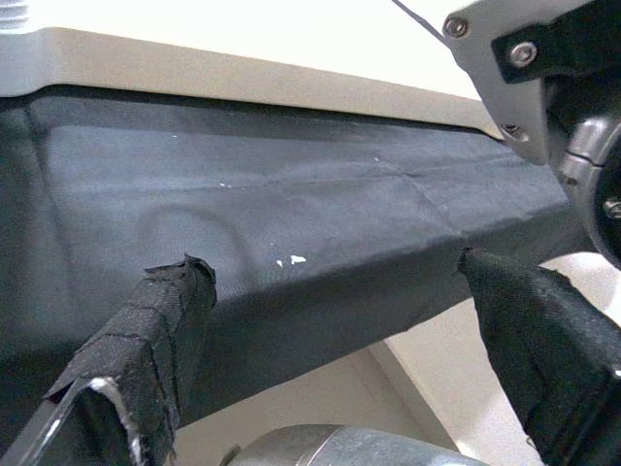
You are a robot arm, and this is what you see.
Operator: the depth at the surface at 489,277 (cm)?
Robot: That's 9.1 cm.
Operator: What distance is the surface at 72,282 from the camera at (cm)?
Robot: That's 15.2 cm.
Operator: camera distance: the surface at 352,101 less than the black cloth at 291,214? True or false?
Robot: False
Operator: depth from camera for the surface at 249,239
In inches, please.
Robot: The surface at 249,239 sits about 8.1 in away.
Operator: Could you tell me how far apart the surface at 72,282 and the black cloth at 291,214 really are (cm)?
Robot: Roughly 11.9 cm in a straight line.
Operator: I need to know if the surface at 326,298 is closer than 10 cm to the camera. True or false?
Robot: False
